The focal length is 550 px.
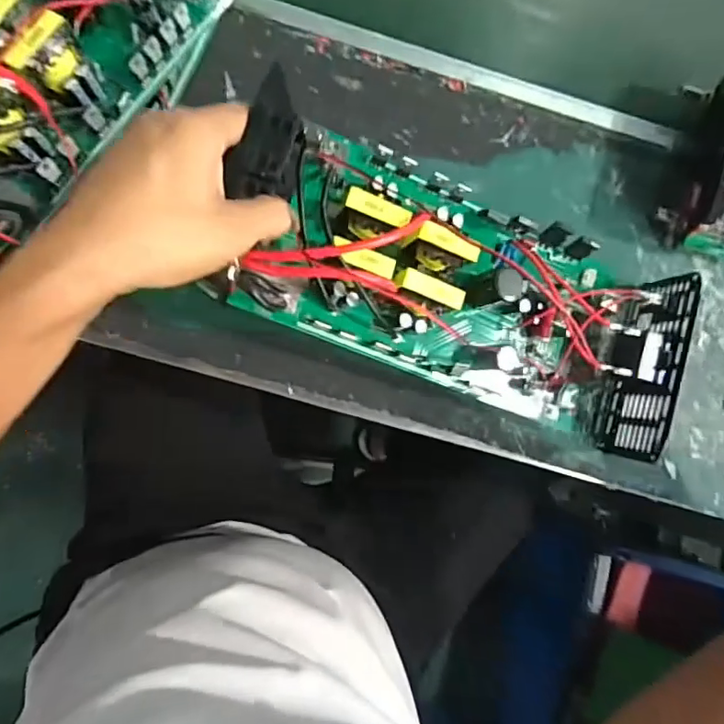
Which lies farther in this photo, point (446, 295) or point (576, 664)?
point (576, 664)

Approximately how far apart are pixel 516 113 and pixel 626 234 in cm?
12.9

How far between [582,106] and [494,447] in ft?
0.922

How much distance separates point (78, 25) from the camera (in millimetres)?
337

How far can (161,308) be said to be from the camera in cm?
45.0

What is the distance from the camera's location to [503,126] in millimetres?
431

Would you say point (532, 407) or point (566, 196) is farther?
point (566, 196)

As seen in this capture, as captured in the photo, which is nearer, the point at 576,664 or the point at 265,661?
the point at 265,661

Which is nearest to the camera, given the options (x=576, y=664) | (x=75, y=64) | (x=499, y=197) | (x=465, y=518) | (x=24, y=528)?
(x=75, y=64)

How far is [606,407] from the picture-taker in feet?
1.378

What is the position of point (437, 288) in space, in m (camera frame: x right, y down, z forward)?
(0.047, -0.046, 0.337)

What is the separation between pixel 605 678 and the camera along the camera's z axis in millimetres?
1000

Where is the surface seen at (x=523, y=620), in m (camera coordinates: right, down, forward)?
(0.298, 0.478, 1.009)

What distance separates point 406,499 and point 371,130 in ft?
1.215

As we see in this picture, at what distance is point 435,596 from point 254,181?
0.450 meters

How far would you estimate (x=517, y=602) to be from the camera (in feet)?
3.356

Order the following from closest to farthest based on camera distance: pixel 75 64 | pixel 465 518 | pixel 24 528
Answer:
pixel 75 64
pixel 465 518
pixel 24 528

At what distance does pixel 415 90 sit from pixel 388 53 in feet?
0.124

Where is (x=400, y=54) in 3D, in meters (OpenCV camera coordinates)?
(0.030, -0.242, 0.430)

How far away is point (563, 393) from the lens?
399mm

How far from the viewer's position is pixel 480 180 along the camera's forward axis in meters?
0.420

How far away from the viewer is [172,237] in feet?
0.824

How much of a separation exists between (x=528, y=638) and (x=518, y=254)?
0.861m
